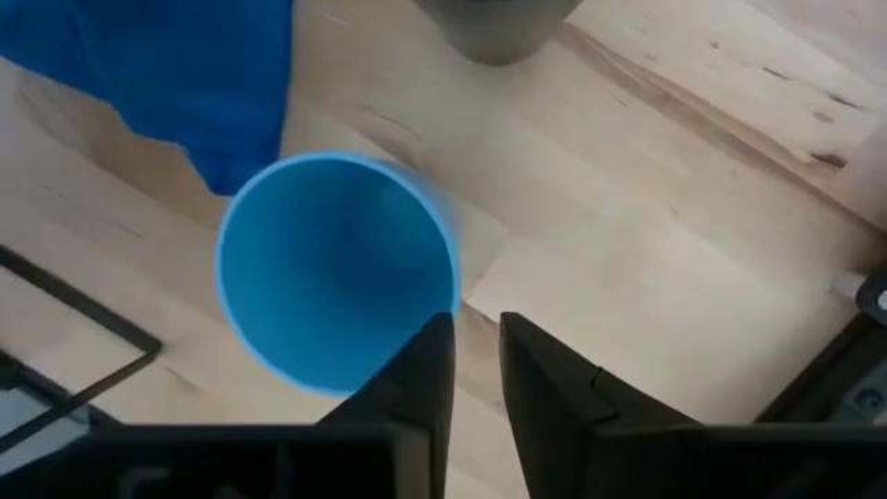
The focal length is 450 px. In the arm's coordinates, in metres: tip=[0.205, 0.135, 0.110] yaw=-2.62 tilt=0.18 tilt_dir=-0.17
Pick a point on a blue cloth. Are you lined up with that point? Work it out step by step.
Blue cloth: pixel (183, 60)
Where the gripper would land: (496, 228)
Offset right in the image ≈ -0.145 m
Offset up in the image ≈ 0.080 m
Image right, in the arm's axes = (cos(yaw), sin(yaw)) = (cos(-2.62), sin(-2.62)) = (-0.867, -0.498)
Image up, in the arm's axes = (-sin(yaw), cos(yaw)) = (0.498, -0.867)
Move = offset right * image right + offset up * image up = -0.145 * (-0.867, -0.498) + 0.080 * (0.498, -0.867) = (0.166, 0.003) m
Target = tip + move = (0.205, 0.135) + (0.166, 0.003) = (0.371, 0.138) m
Distance to move = sqrt(0.166^2 + 0.003^2) = 0.166 m
Lined up (within 0.02 m)? 0.166 >= 0.02, so no
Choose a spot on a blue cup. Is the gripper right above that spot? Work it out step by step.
Blue cup: pixel (337, 257)
Where the gripper would land: (496, 228)
Offset right in the image ≈ -0.072 m
Offset up in the image ≈ -0.008 m
Image right, in the arm's axes = (cos(yaw), sin(yaw)) = (cos(-2.62), sin(-2.62)) = (-0.867, -0.498)
Image up, in the arm's axes = (-sin(yaw), cos(yaw)) = (0.498, -0.867)
Move = offset right * image right + offset up * image up = -0.072 * (-0.867, -0.498) + (-0.008) * (0.498, -0.867) = (0.058, 0.043) m
Target = tip + move = (0.205, 0.135) + (0.058, 0.043) = (0.263, 0.178) m
Distance to move = sqrt(0.058^2 + 0.043^2) = 0.072 m
Lined up (within 0.02 m)? 0.072 >= 0.02, so no
